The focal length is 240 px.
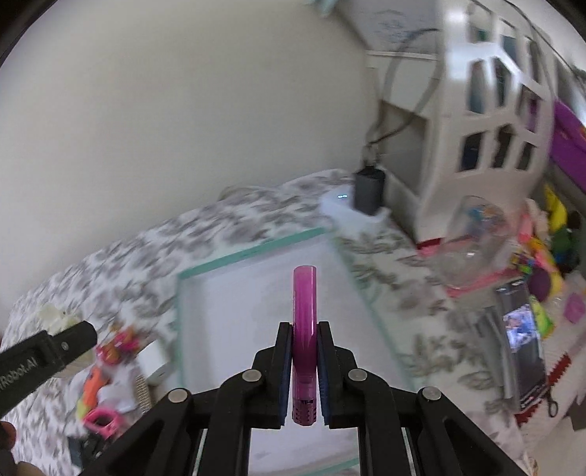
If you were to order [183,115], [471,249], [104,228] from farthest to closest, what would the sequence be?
1. [104,228]
2. [183,115]
3. [471,249]

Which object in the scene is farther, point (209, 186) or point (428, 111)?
point (209, 186)

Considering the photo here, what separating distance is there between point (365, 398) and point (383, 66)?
532mm

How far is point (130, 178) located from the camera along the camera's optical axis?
1.458 feet

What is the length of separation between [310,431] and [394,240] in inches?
11.71

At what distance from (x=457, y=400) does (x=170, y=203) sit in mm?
632

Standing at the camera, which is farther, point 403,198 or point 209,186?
point 209,186

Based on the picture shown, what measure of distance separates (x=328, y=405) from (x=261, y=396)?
0.071 ft

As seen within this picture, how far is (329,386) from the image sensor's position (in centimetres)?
6.6

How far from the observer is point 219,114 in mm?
433

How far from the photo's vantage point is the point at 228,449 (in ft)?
0.126

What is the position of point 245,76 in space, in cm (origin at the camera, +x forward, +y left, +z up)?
(39.8, 9.5, 32.7)

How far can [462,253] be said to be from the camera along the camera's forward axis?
272mm

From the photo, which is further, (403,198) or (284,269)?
(403,198)

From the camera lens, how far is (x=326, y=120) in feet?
1.629

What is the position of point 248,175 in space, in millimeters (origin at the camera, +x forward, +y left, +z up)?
(530, 101, 143)

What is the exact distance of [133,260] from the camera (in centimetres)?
42.0

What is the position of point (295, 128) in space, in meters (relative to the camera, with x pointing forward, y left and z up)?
(0.493, -0.003, 0.243)

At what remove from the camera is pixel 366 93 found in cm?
46.8

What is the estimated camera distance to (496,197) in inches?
13.99

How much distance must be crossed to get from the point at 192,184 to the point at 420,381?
1.803 feet

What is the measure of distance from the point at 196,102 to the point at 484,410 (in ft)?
2.193

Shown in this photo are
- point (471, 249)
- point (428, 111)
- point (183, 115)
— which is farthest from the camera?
point (183, 115)
